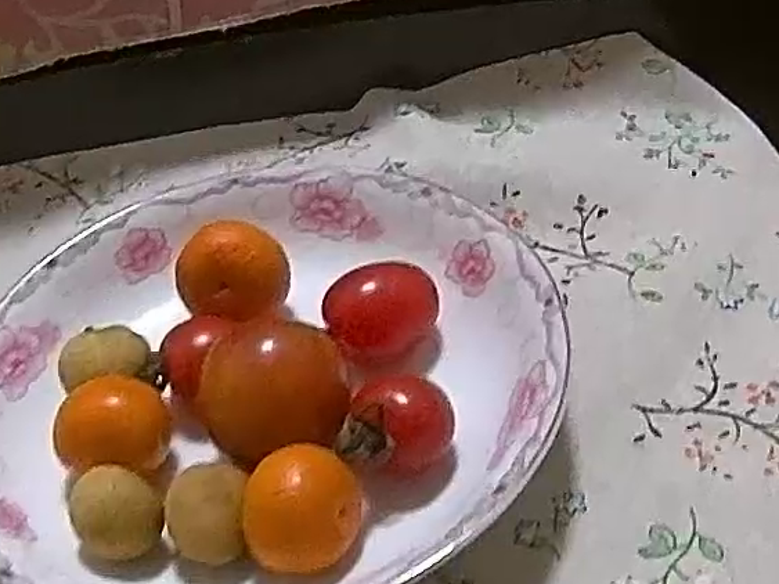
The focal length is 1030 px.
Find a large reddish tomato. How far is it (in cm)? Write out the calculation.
Position in the image: (276, 392)
Edge pixels: (192, 408), (344, 368)
Apparent size = √((344 − 192)² + (408 − 368)²) = 157 px
Actual size ≈ 4.2 cm
Depth = focal length × actual size / apparent size = 1030 × 4.2 / 157 = 27.6 cm
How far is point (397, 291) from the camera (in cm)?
29.6
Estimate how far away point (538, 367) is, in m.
0.268
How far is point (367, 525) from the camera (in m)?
0.269
